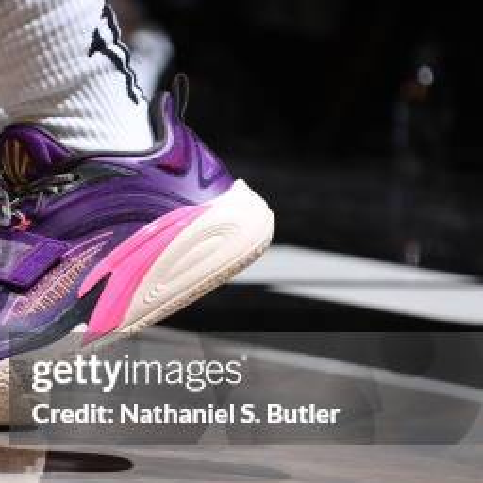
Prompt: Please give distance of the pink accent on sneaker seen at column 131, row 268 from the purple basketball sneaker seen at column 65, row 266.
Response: 4 cm

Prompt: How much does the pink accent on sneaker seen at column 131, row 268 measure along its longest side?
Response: 11 cm

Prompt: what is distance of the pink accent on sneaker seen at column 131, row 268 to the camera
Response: 212 cm

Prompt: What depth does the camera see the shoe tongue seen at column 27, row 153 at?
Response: 216 cm

